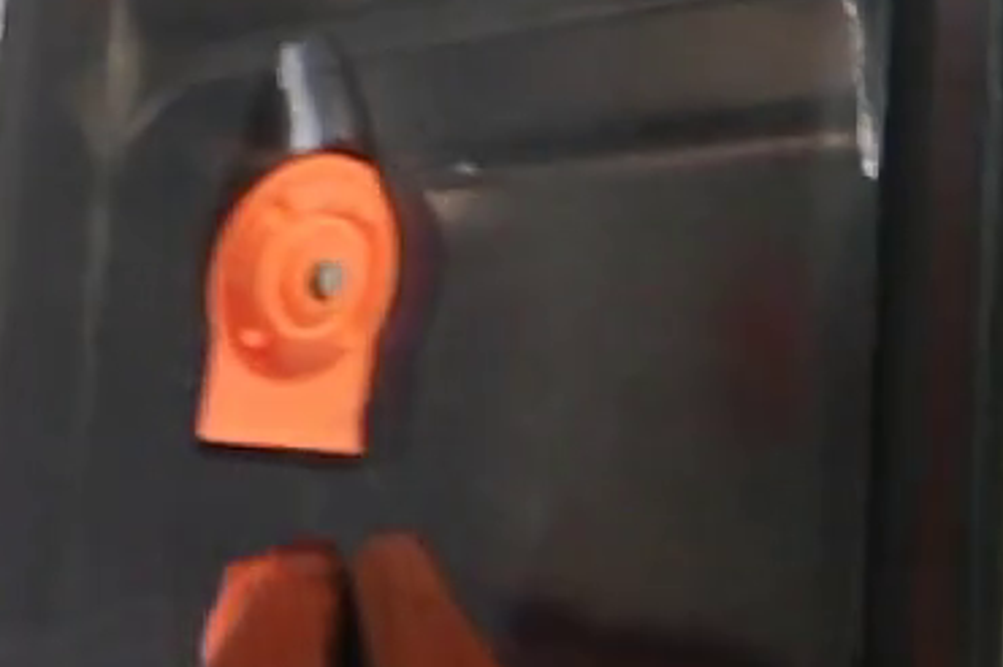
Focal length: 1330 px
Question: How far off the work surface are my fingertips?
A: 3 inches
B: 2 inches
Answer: A: 3 inches

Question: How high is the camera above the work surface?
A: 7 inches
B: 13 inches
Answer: A: 7 inches

